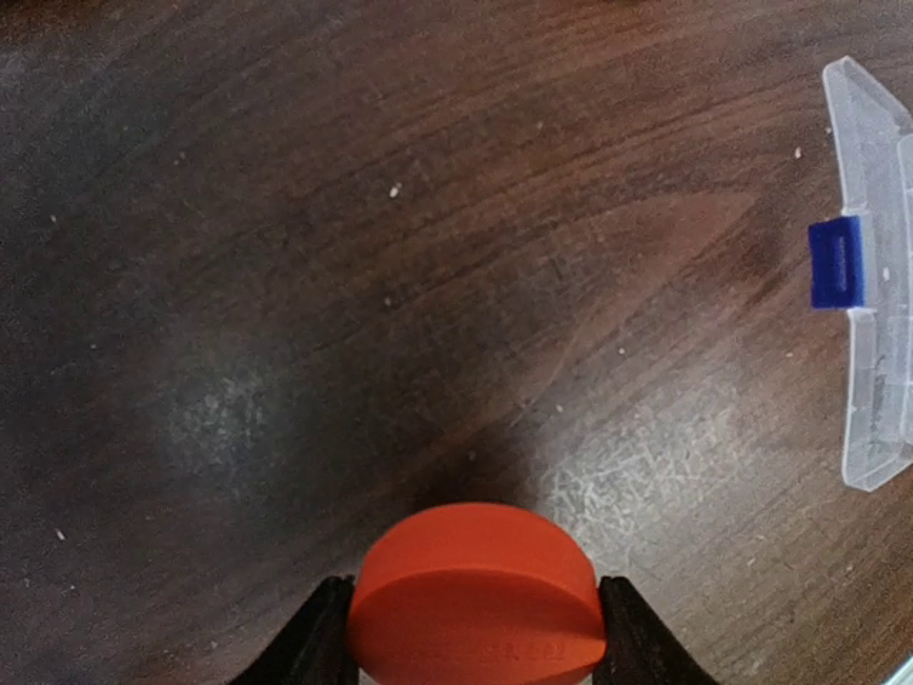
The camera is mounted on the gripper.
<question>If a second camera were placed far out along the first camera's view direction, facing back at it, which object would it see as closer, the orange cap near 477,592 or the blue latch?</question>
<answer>the blue latch</answer>
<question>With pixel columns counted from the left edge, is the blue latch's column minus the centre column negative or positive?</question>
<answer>positive</answer>
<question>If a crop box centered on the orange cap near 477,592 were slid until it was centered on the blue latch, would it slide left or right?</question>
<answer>right</answer>
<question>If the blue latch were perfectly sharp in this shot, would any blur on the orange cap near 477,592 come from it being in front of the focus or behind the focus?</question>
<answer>in front of the focus</answer>
